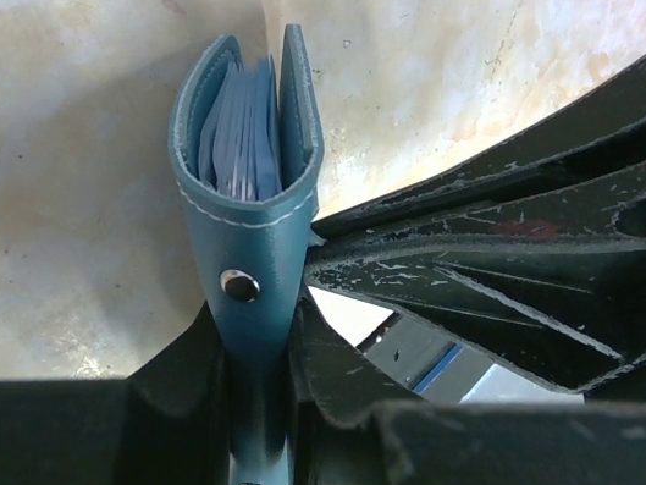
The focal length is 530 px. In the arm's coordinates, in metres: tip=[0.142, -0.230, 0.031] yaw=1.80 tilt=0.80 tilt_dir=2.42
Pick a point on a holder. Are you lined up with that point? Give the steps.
Holder: at (244, 237)
Spot straight below the gripper: (220, 264)
Offset right in the image: about -0.038 m (measured parallel to the ground, though from here the point appears right of the landing spot)
Offset up in the image: about 0.046 m
Image right, in the arm's axes = (cos(yaw), sin(yaw)) = (cos(1.80), sin(1.80)) = (-0.227, 0.974)
Image up, in the arm's axes = (-sin(yaw), cos(yaw)) = (-0.974, -0.227)
Move = offset right * image right + offset up * image up = -0.038 * (-0.227, 0.974) + 0.046 * (-0.974, -0.227) = (-0.036, -0.047) m
Target = tip + move = (0.142, -0.230) + (-0.036, -0.047) = (0.106, -0.277) m
Distance to move = sqrt((-0.036)^2 + (-0.047)^2) = 0.059 m
Lined up (within 0.02 m)? 0.059 >= 0.02, so no
